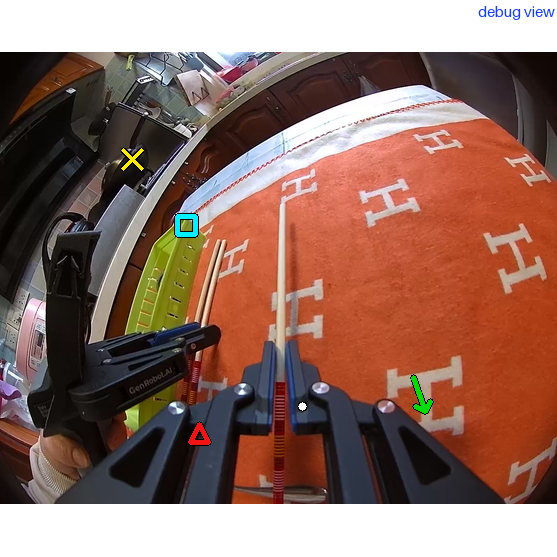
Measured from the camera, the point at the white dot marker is 3 in away.
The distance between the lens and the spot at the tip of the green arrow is 3 in.
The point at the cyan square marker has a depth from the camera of 11 in.
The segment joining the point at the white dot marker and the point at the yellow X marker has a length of 37 in.
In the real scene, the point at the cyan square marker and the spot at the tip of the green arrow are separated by 13 in, point to point.
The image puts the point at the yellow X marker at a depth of 22 in.
